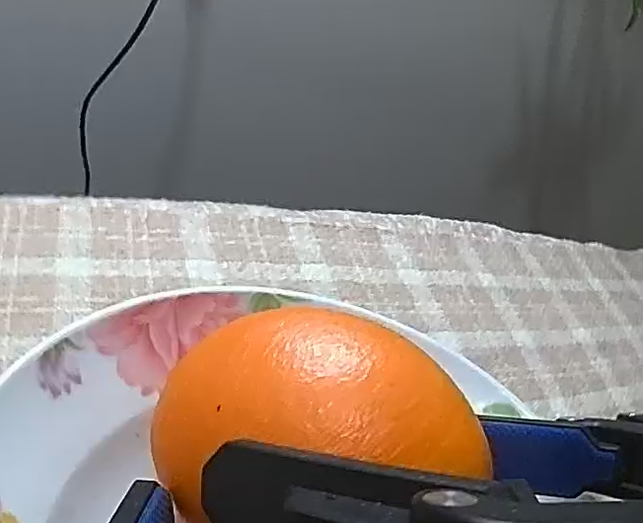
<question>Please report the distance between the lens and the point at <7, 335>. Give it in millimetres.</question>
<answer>171 millimetres</answer>
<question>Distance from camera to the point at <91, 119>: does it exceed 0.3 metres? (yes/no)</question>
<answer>yes</answer>
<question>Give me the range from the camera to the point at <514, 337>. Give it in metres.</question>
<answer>0.265 metres</answer>
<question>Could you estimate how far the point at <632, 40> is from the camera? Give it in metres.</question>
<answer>0.493 metres</answer>
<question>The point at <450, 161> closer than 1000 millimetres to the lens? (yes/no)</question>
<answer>yes</answer>
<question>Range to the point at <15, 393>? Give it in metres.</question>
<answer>0.122 metres</answer>
